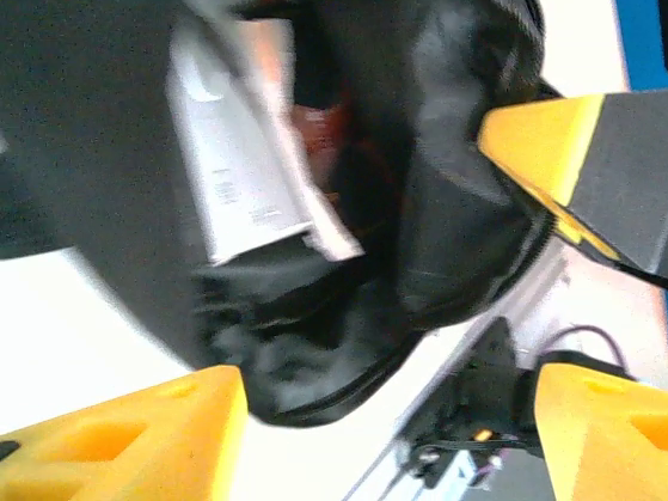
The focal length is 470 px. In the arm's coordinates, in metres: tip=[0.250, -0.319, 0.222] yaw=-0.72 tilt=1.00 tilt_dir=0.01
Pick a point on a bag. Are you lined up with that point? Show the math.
Bag: at (441, 167)
Where the gripper would land if lowered straight down: (73, 330)
Gap right in the image ~ 0.077 m
Gap up in the image ~ 0.065 m
Image right, in the arm's axes = (cos(yaw), sin(yaw)) = (cos(-0.72), sin(-0.72)) = (0.752, -0.659)
Image up, in the arm's axes = (-sin(yaw), cos(yaw)) = (0.659, 0.752)
Move = gap right * image right + gap up * image up = 0.077 * (0.752, -0.659) + 0.065 * (0.659, 0.752) = (0.101, -0.002) m
New position = tip + move = (0.250, -0.319) + (0.101, -0.002) = (0.351, -0.321) m
Length of the move = sqrt(0.101**2 + (-0.002)**2) = 0.101 m
Lined up (within 0.02 m)? 0.101 >= 0.02, so no
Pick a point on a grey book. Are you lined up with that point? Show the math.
Grey book: at (240, 156)
Where the gripper would land if lowered straight down: (73, 330)
Gap right in the image ~ 0.054 m
Gap up in the image ~ 0.086 m
Image right, in the arm's axes = (cos(yaw), sin(yaw)) = (cos(-0.72), sin(-0.72)) = (0.752, -0.659)
Image up, in the arm's axes = (-sin(yaw), cos(yaw)) = (0.659, 0.752)
Move = gap right * image right + gap up * image up = 0.054 * (0.752, -0.659) + 0.086 * (0.659, 0.752) = (0.097, 0.029) m
New position = tip + move = (0.250, -0.319) + (0.097, 0.029) = (0.347, -0.290) m
Length of the move = sqrt(0.097**2 + 0.029**2) = 0.101 m
Lined up (within 0.02 m)? 0.101 >= 0.02, so no
